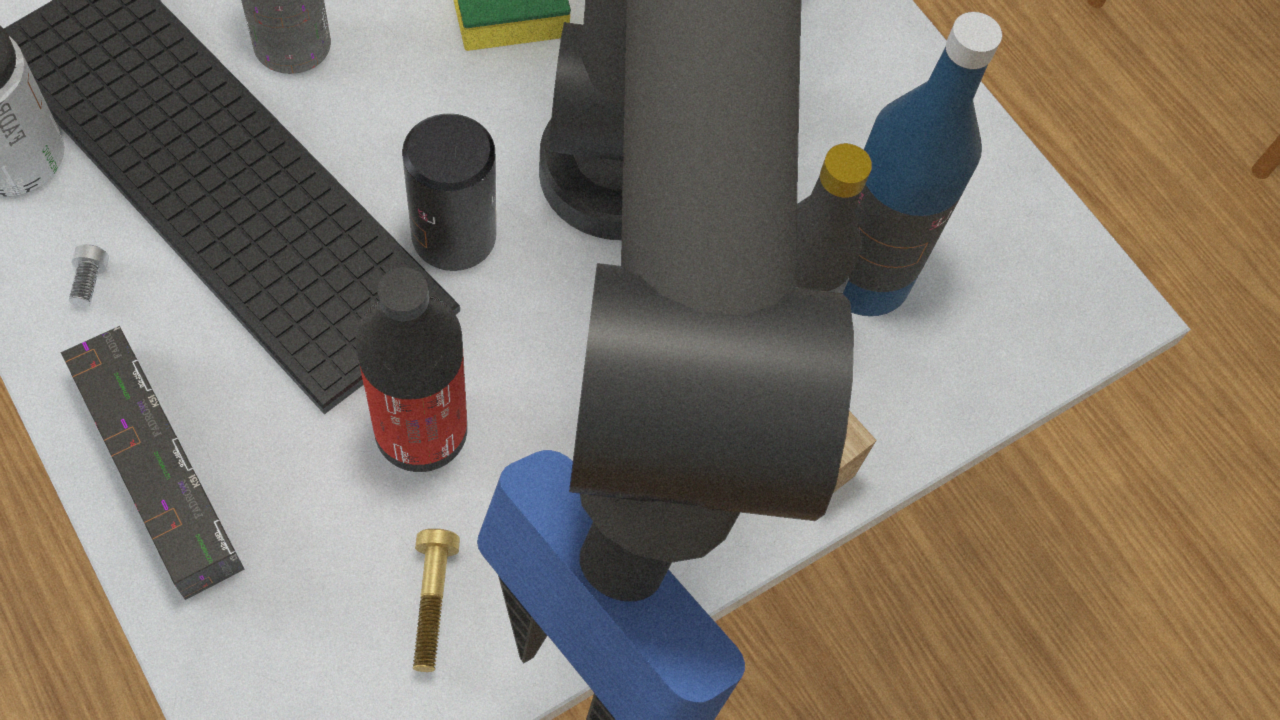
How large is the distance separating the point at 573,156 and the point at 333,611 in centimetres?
39.4

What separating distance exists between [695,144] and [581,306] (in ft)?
1.779

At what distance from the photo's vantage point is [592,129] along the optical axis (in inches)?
40.39

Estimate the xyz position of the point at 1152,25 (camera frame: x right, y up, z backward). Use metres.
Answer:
(0.822, 0.536, -2.284)

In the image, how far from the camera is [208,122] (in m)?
1.125

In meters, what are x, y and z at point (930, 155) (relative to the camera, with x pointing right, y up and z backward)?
(0.191, 0.135, -0.937)

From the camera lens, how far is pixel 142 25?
3.819 ft

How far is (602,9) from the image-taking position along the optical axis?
946mm

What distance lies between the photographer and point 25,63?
3.376 feet

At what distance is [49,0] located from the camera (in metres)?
1.184

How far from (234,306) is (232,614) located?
9.12 inches

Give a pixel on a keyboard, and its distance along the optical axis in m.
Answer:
(218, 181), 1.103 m

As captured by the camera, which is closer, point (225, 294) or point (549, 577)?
point (549, 577)

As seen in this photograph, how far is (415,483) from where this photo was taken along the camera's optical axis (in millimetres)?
1027

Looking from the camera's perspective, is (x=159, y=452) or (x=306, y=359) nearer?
(x=159, y=452)

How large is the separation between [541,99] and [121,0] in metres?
0.353

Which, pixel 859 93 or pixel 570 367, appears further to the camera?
pixel 859 93

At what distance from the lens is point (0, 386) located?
1847 millimetres
